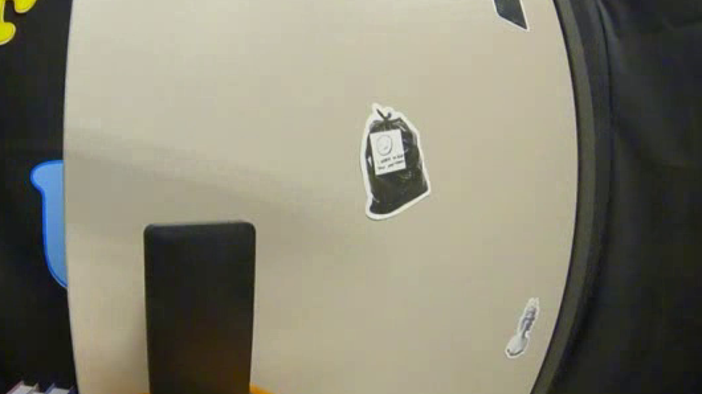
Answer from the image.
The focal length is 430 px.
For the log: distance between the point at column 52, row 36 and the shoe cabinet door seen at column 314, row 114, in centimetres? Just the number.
82
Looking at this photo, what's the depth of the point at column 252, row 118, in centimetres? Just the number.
15
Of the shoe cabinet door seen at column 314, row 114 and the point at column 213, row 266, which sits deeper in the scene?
shoe cabinet door seen at column 314, row 114
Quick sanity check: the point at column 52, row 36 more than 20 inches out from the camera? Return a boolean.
true
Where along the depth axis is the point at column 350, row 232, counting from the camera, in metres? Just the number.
0.17
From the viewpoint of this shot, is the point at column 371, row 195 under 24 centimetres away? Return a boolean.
true
